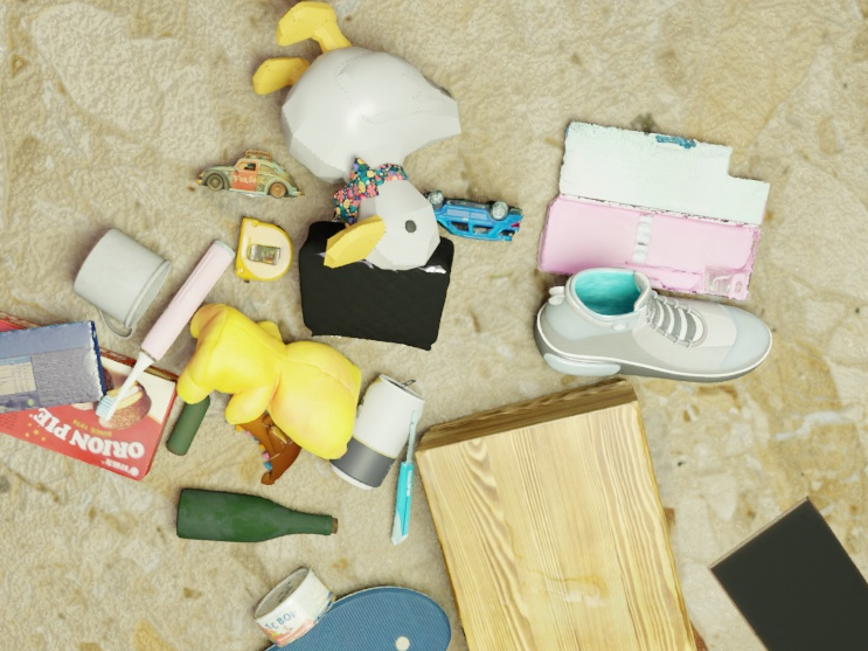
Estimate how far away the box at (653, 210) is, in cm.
114.1
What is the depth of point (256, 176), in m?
1.079
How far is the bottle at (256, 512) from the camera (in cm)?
117.1
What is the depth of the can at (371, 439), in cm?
115.3
